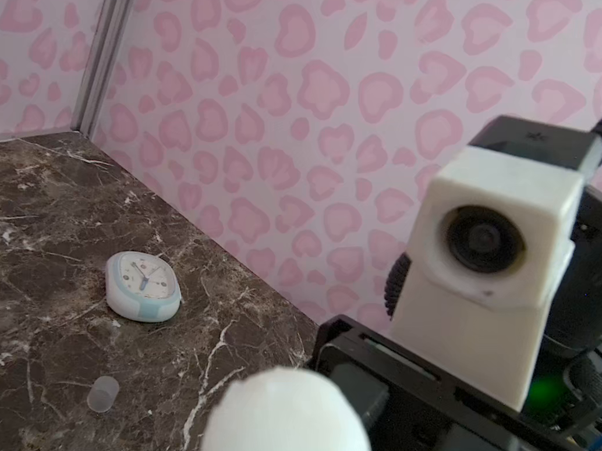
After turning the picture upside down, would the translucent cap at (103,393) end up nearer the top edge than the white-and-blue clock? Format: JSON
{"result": "yes"}
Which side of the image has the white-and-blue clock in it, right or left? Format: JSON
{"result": "left"}
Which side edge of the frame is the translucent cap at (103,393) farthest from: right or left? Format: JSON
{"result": "right"}
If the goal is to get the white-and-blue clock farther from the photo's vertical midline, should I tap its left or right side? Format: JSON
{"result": "right"}
